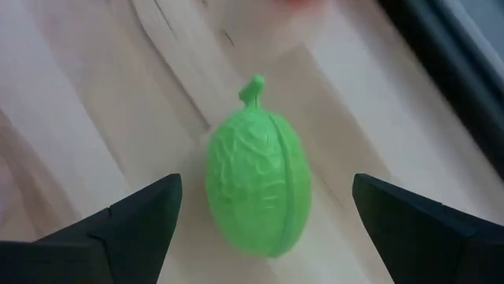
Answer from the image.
If I'm looking through this camera, how far away is the green wrinkled fruit? Measure in inches. Roughly is fine.
4 inches
